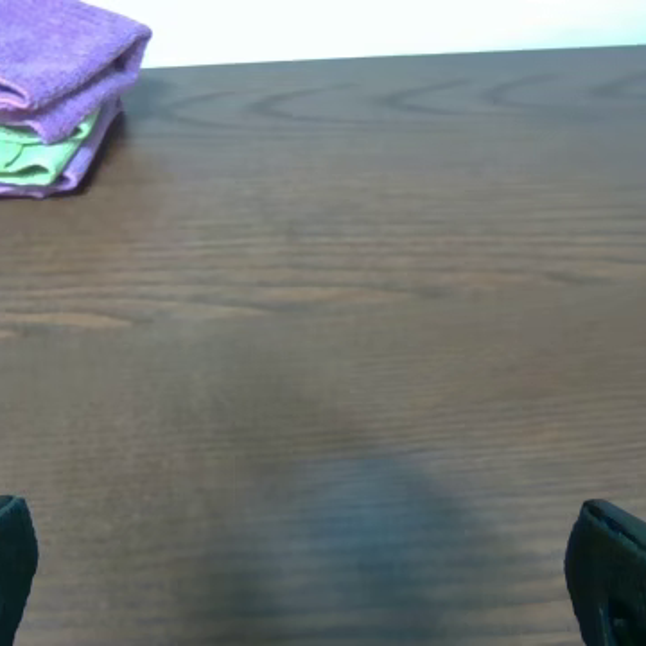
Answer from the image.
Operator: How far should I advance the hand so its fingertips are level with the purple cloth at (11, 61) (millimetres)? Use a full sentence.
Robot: Along the tool axis, the purple cloth at (11, 61) sits beyond the tool tip by 329 millimetres.
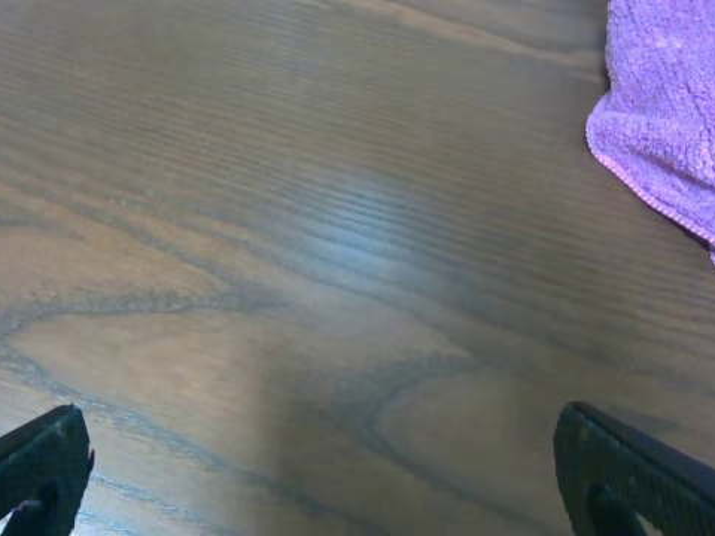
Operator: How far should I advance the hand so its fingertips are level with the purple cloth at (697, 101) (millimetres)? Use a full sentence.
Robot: Along the tool axis, the purple cloth at (697, 101) sits beyond the tool tip by 171 millimetres.
